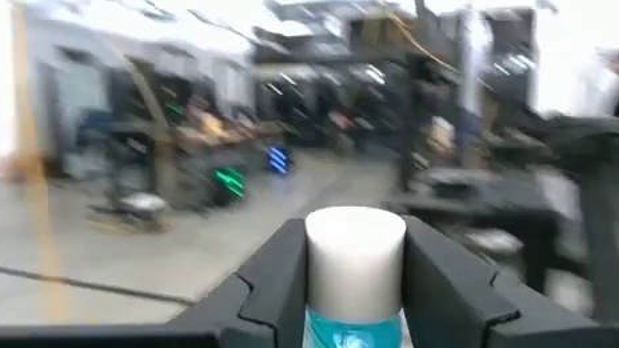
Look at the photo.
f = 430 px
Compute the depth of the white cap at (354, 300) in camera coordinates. 0.09 m
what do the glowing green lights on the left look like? short slanted stripes
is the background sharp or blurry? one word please blurry
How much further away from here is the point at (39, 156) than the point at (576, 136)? 4.81 m
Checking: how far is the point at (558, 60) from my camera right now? 4.18 m
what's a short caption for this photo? gripper holding a white-topped bottle
